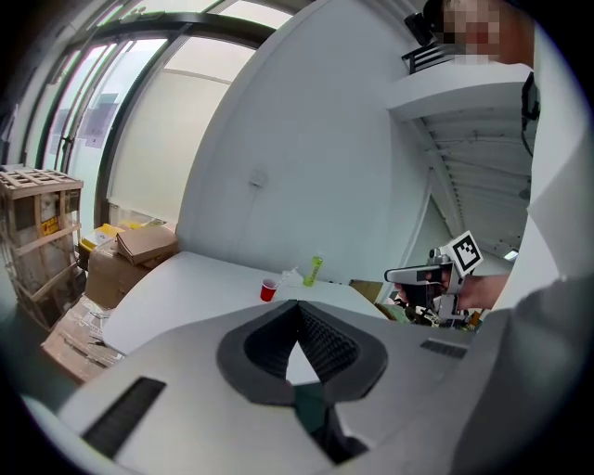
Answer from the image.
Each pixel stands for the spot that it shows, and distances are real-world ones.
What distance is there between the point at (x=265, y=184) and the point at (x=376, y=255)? 121.4 centimeters
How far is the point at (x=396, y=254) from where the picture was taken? 146.9 centimeters
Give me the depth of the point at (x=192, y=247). 69.8 centimeters
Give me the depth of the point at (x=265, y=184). 76.2 centimeters
